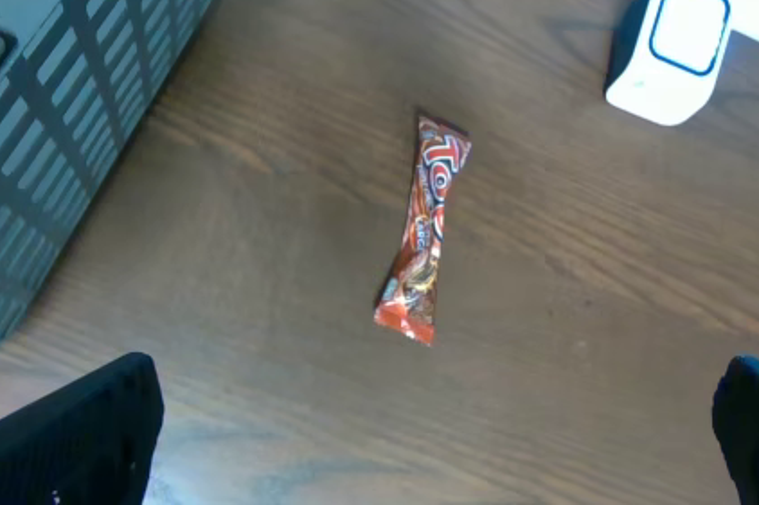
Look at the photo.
gripper lateral delta to the orange printed packet near 403,313 = Left: 0.023 m.
